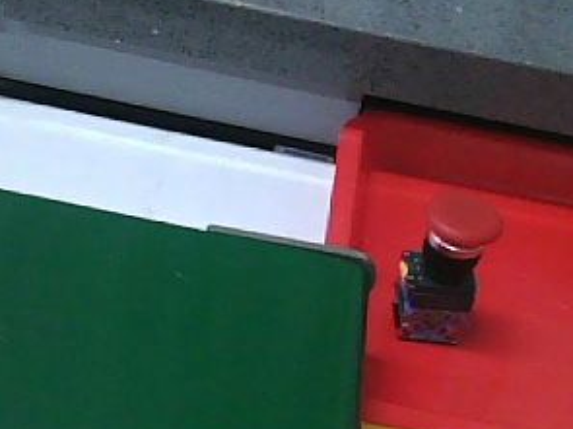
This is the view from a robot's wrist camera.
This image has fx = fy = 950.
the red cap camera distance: 45 centimetres
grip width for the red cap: 3 centimetres
